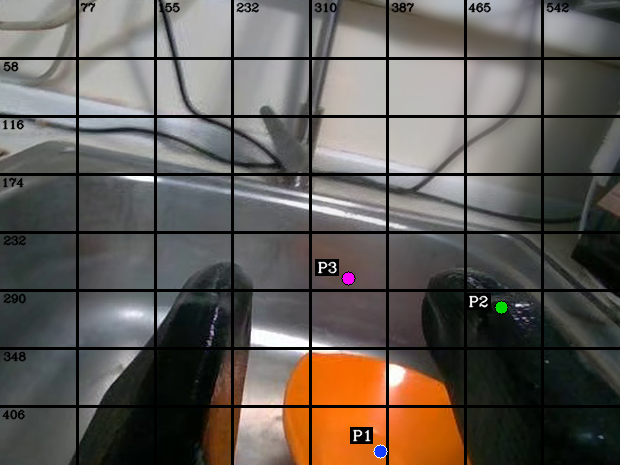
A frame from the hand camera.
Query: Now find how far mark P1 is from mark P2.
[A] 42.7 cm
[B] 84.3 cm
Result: A
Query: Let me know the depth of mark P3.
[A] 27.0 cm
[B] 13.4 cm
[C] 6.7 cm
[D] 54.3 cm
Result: D
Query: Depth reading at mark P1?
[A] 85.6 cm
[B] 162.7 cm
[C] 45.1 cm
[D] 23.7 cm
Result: C
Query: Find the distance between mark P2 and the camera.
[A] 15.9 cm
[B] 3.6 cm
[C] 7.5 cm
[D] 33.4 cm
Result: C
